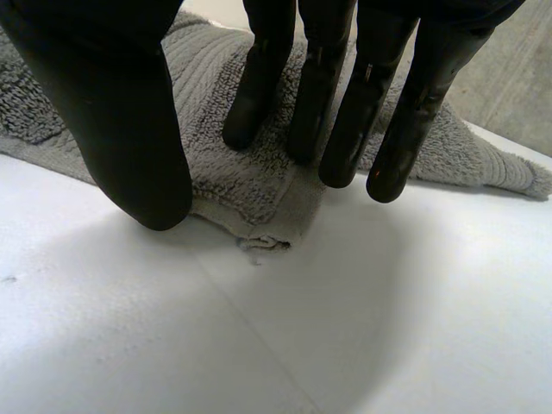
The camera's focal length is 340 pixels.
Seen from the camera, the surface at 509,25 lies at a depth of 18.5 inches.
The surface at 522,39 and the surface at 228,17 differ in depth, and the closer of them is the surface at 522,39.
The camera depth at the surface at 522,79 is 18.5 inches.
